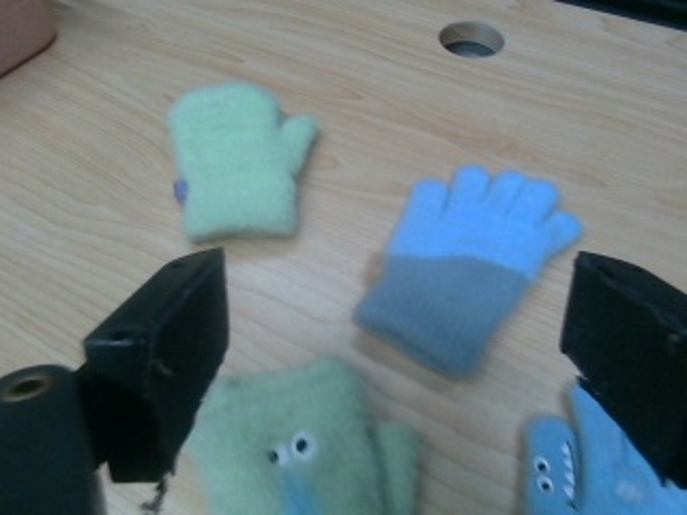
(1) Where along the depth axis is the surface at (132, 361), counting from the camera in cm?
Solution: Approx. 6.4 cm.
(2) Does the surface at (95, 256) lie beyond 10 cm of the camera? Return a boolean.
Solution: True
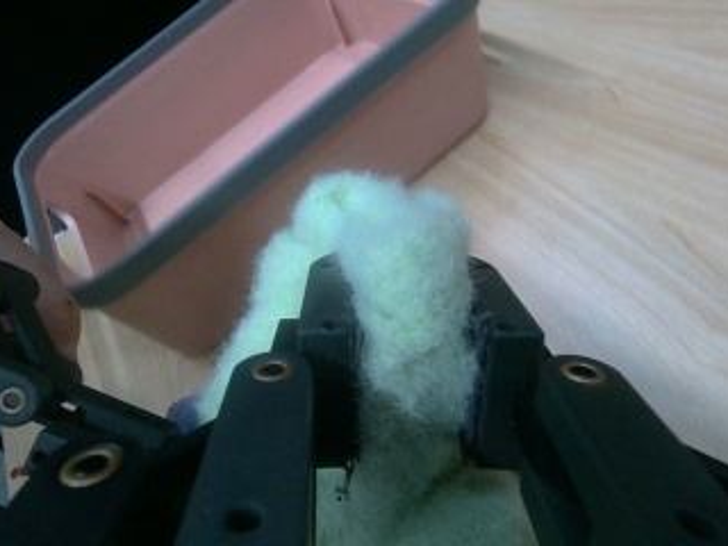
(3) Where along the depth axis is the surface at (12, 123), counting from the camera in cm?
Solution: Approx. 45.9 cm.
(4) Does the surface at (469, 142) lie beyond 65 cm of the camera? Return a boolean.
Solution: False
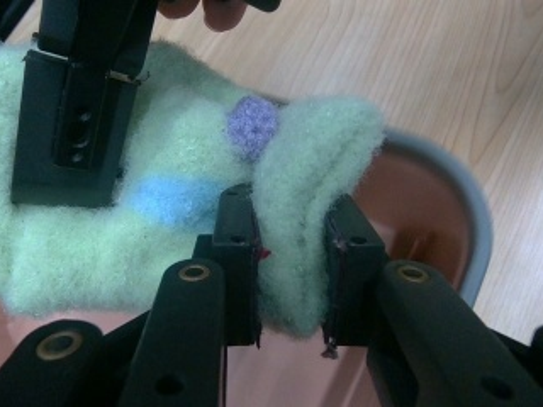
(5) Where along the depth axis is the surface at (506, 289), counting from the camera in cm?
Solution: Approx. 18.9 cm.
(6) Does the surface at (258, 109) lie beyond 20 cm of the camera? Return a boolean.
Solution: False
